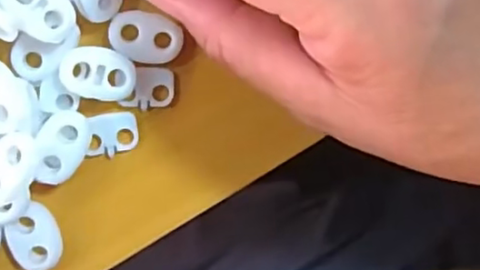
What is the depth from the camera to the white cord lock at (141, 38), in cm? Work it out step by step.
Edge pixels: (108, 37), (184, 37)
True size across the view ~ 2.3 cm
Apparent size = 184 - 108 = 76 px
Focal length ~ 610 px
Distance = focal length * true size / apparent size = 610 * 2.3 / 76 = 18.5 cm
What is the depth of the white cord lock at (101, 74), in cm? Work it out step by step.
Edge pixels: (58, 74), (136, 74)
True size across the view ~ 2.3 cm
Apparent size = 136 - 58 = 78 px
Distance = focal length * true size / apparent size = 610 * 2.3 / 78 = 18.0 cm
